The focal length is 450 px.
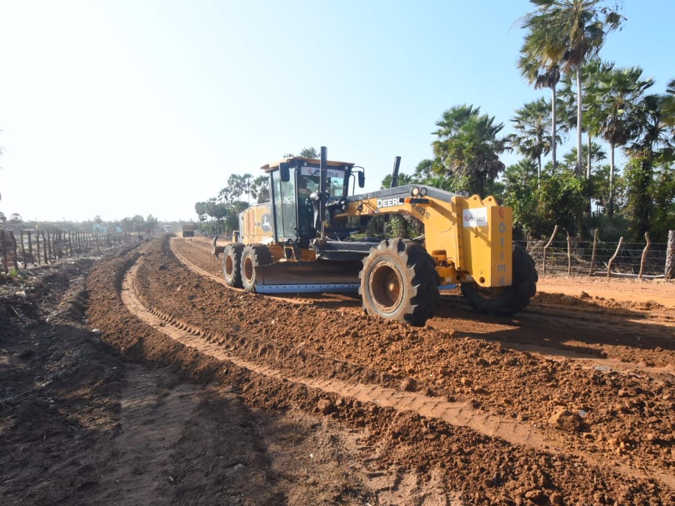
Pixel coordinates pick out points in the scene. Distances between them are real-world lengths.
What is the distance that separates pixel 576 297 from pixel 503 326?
332 centimetres

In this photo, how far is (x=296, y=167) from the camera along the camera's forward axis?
9.64m

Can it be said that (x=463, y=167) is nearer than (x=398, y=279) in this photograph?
No

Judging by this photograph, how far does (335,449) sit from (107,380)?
303 cm

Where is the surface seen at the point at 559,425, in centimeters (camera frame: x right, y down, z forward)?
(183, 142, 369)

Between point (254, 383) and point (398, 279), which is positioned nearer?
point (254, 383)

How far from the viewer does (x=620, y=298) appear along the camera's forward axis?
997 cm

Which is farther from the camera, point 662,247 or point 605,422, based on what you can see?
point 662,247

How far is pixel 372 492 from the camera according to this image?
299 cm

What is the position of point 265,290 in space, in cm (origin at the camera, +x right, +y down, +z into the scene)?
(-159, 85, 998)

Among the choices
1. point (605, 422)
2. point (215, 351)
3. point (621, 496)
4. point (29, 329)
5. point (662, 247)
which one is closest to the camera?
point (621, 496)

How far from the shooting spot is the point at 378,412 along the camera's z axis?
3979mm

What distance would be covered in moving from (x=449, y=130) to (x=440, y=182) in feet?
12.7

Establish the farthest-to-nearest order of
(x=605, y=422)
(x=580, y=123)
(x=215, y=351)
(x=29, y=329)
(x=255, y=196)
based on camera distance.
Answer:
(x=255, y=196) > (x=580, y=123) > (x=29, y=329) > (x=215, y=351) > (x=605, y=422)

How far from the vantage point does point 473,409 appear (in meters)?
4.05

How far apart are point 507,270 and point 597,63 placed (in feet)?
75.1

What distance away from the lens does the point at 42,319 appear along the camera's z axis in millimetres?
8768

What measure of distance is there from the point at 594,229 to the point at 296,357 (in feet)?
47.4

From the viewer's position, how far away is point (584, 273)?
14.7 metres

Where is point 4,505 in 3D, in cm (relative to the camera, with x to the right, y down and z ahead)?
(-216, 164, 288)

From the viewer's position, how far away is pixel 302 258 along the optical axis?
33.0ft

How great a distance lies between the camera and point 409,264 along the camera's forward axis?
613cm

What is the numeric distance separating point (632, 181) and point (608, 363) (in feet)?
43.1
